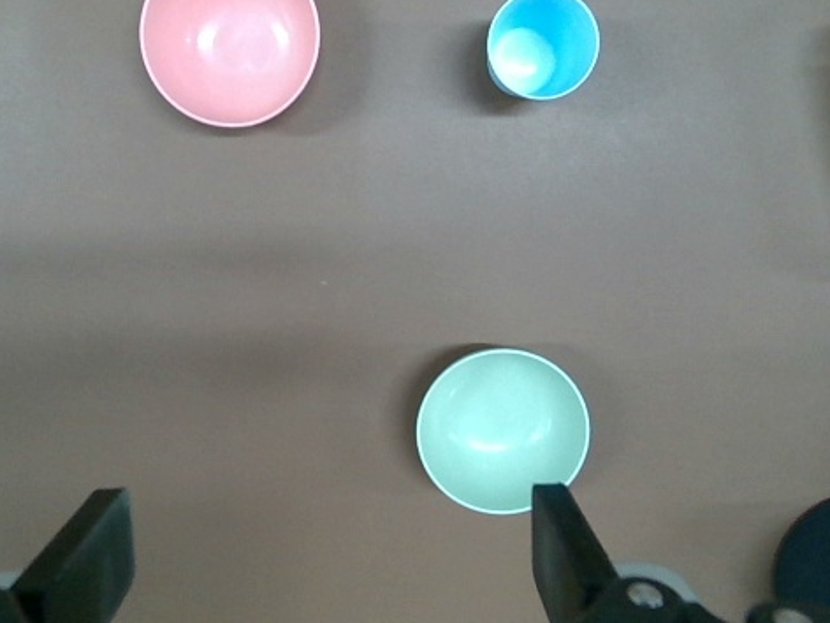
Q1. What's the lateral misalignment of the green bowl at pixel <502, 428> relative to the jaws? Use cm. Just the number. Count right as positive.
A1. 11.9

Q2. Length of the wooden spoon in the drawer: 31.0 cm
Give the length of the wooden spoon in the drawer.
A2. 31.0 cm

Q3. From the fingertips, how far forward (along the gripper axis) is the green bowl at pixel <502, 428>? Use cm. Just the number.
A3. 39.6

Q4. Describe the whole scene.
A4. A pink bowl, a blue cup and a light green bowl sit on a plain greyish-brown surface, seen from above. Two dark gripper fingers reach in from the bottom of the view, and part of a dark rounded object shows at the lower right edge.

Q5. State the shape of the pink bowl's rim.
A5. Round, like a circle

